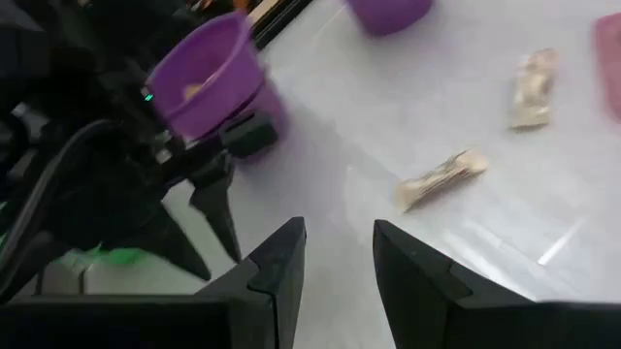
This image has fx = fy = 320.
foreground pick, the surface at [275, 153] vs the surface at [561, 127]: The surface at [561, 127].
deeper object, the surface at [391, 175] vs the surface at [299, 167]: The surface at [299, 167].
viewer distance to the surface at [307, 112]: 431 millimetres.
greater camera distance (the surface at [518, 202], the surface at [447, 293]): The surface at [518, 202].
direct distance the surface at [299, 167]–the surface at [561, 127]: 254 millimetres.
